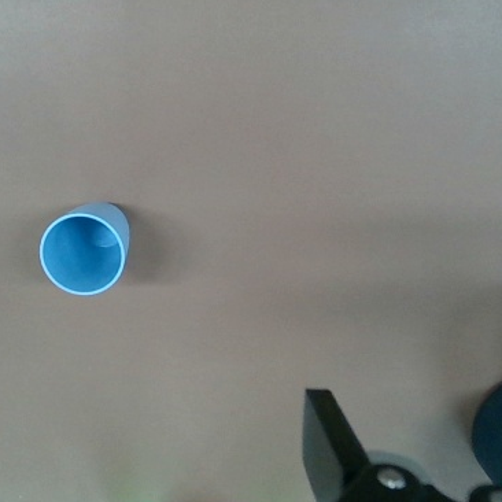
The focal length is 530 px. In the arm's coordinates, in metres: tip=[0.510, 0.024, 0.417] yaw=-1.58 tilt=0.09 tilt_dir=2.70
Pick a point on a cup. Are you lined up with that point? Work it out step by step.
Cup: at (84, 246)
Spot straight below the gripper: (188, 186)
Offset right in the picture ≈ -0.111 m
Offset up in the picture ≈ -0.061 m
Picture right, in the arm's axes = (cos(yaw), sin(yaw)) = (cos(-1.58), sin(-1.58)) = (-0.009, -1.000)
Picture up, in the arm's axes = (-sin(yaw), cos(yaw)) = (1.000, -0.009)
Move = offset right × picture right + offset up × picture up = -0.111 × (-0.009, -1.000) + (-0.061) × (1.000, -0.009) = (-0.060, 0.112) m
Goal = tip + move = (0.510, 0.024) + (-0.060, 0.112) = (0.450, 0.136) m
Length of the move = √((-0.060)² + 0.112²) = 0.127 m
Lined up (within 0.02 m)? 0.127 ≥ 0.02, so no
